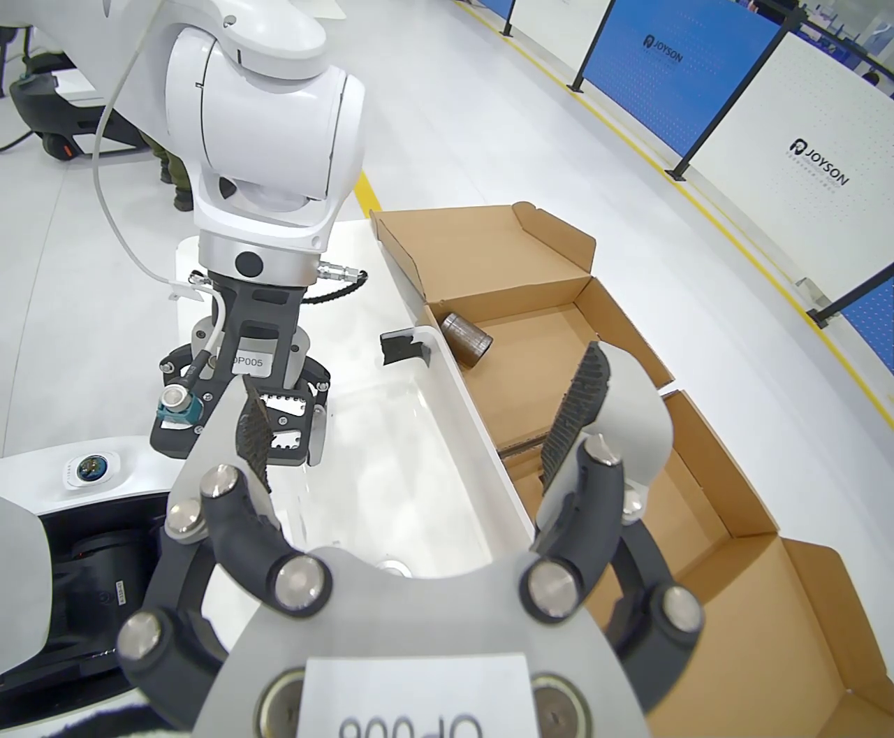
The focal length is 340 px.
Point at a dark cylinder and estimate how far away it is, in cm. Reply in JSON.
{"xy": [467, 337], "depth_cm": 46.1}
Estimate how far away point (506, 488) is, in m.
0.316
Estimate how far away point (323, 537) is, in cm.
35.2
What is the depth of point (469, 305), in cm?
49.4
